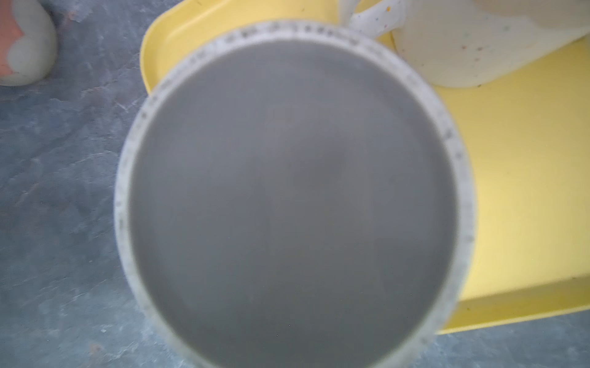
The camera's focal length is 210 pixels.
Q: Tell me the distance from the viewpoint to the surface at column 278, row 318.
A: 7.0 cm
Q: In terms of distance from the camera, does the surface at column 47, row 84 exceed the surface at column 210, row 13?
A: yes
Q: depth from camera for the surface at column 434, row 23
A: 9.8 cm
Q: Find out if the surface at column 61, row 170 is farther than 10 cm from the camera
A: yes
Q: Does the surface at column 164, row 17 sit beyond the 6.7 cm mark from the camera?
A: yes
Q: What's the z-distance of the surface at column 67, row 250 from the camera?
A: 21.9 cm
